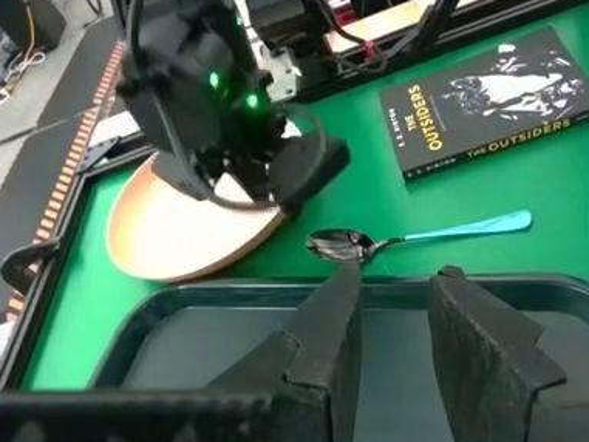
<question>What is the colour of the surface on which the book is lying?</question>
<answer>The surface is green.</answer>
<question>How far does the blue-handled spoon @ (452, 232) sit to either side of the jaws? Tell me briefly.</question>
<answer>That's 87 millimetres to the right.</answer>
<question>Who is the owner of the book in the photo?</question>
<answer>The photo cannot show this.</answer>
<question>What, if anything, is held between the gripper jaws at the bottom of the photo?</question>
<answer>Nothing; the jaws are empty.</answer>
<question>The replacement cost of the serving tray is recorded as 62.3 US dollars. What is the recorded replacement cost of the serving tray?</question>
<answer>The recorded replacement cost is 62.3 US dollars.</answer>
